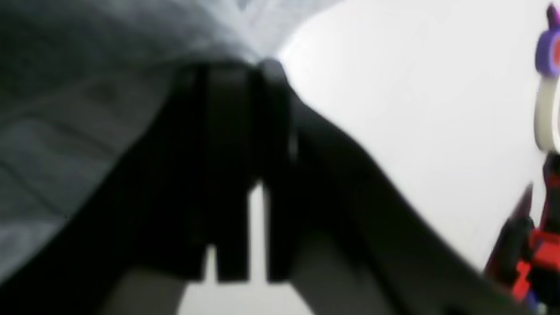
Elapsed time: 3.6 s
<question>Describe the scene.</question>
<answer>A blurry close-up shows dark gripper parts in front of a plain white surface. Grey, fabric-like material fills the upper left. Along the right edge are colourful items, including something red and black and something purple and cream.</answer>
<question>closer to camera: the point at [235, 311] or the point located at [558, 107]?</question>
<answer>The point at [235, 311].</answer>
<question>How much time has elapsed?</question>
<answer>The elapsed time is 3.6 s.</answer>
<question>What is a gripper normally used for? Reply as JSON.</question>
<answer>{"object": "gripper", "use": "grasping and holding objects"}</answer>
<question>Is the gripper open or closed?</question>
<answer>The gripper looks closed, or nearly so, though the blur makes it hard to be certain.</answer>
